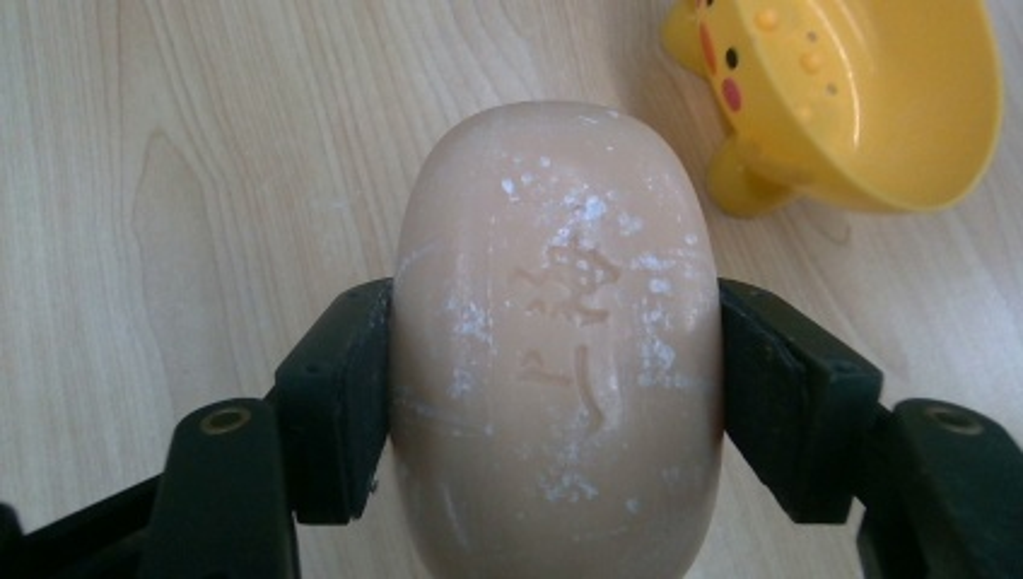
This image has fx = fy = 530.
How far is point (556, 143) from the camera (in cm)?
8.3
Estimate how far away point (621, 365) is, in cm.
7.4
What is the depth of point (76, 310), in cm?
15.9
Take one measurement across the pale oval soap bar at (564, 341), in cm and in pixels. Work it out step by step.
Actual span ≈ 5.1 cm
Edges: (392, 341), (720, 341)
Span in the image = 720 - 392 = 328 px
